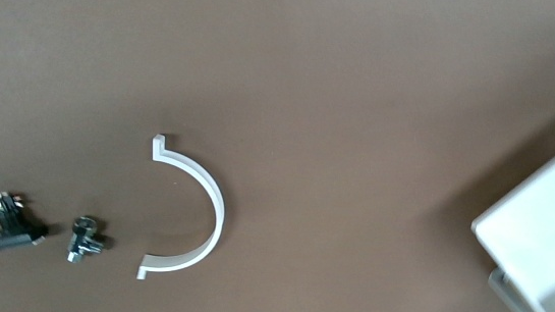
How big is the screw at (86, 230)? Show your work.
True span ≈ 5.0 cm
Edge pixels: (86, 216), (86, 255)
Span in the image = 255 - 216 = 39 px
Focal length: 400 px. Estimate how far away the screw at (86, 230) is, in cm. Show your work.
Distance = focal length × true span / span in the image = 400 × 5.0 / 39 = 51.3 cm
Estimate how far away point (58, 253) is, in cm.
50.5
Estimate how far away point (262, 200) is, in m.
0.51
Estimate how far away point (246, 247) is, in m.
0.54
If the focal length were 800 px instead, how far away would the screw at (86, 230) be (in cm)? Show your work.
Distance = focal length × true span / span in the image = 800 × 5.0 / 39 = 102.6 cm
